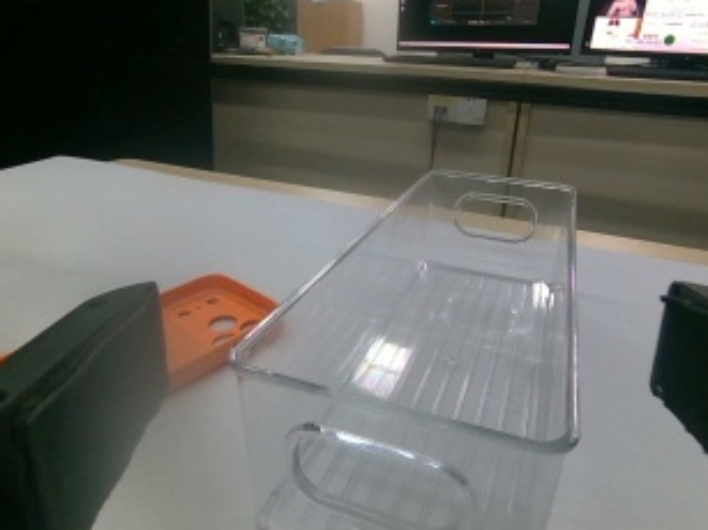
- Depth reading at the bin at column 430, row 369 (cm)? Number only.
= 26.6
- the depth at the spot at column 522, row 457 (cm)? Number only.
= 12.4
- Relative to the camera, is the spot at column 598, row 397 farther off than the spot at column 584, row 44? Answer yes or no.
= no
- Depth-wise, which is further back, the spot at column 554, row 148 or the spot at column 217, row 305?
= spot at column 554, row 148
- Measure the spot at column 598, row 397 to the bin at column 430, row 369, straight line. [cm] Number only.
= 8.5
